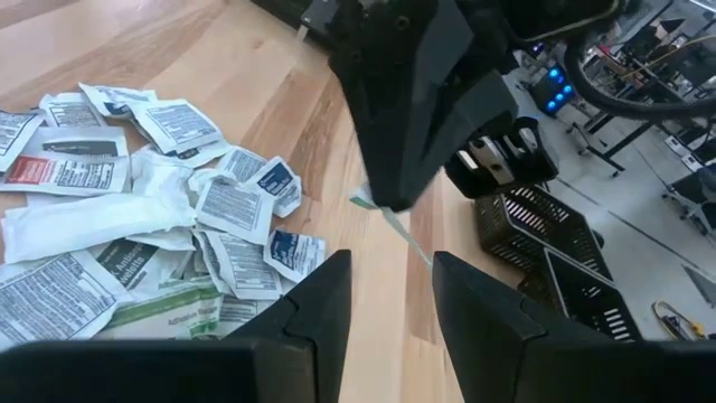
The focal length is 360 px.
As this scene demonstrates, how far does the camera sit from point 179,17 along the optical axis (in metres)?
0.375

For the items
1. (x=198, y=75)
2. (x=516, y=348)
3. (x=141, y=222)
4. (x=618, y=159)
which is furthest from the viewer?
(x=618, y=159)

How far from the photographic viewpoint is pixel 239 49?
1.298 feet

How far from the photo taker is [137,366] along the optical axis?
3.6 centimetres

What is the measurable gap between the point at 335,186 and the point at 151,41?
21.2 cm

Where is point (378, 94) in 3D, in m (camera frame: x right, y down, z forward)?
(0.008, -0.040, 0.136)

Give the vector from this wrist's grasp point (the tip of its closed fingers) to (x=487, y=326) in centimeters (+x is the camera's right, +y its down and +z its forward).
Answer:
(1.5, 0.6, -3.8)

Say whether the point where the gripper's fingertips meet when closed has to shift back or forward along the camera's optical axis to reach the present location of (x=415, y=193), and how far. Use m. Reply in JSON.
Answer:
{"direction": "forward", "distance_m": 0.018}

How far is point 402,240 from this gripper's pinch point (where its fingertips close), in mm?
231

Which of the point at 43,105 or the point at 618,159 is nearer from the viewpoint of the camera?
the point at 43,105

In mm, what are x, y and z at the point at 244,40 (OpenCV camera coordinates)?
(-130, -184, 412)

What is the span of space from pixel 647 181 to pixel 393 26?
19.521 ft

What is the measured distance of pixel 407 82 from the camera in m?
0.131

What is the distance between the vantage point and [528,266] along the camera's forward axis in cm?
39.5

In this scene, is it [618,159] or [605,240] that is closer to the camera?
[605,240]

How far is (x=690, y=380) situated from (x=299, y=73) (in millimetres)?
442

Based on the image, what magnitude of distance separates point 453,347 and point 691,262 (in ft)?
16.020

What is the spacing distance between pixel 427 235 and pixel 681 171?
591.6 centimetres

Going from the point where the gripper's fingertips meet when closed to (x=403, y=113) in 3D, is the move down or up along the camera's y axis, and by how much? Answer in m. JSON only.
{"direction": "up", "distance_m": 0.050}

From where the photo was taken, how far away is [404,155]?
4.98 inches

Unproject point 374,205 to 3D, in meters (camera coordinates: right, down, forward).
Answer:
(0.005, 0.001, 0.129)

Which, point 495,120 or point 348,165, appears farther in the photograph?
point 348,165

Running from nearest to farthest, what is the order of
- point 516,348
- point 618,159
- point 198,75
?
point 516,348 → point 198,75 → point 618,159

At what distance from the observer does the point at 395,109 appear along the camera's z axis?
0.131 m

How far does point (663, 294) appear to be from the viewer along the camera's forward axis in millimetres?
2802

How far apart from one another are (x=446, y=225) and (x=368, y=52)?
0.910 feet

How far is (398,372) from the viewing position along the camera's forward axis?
250 millimetres
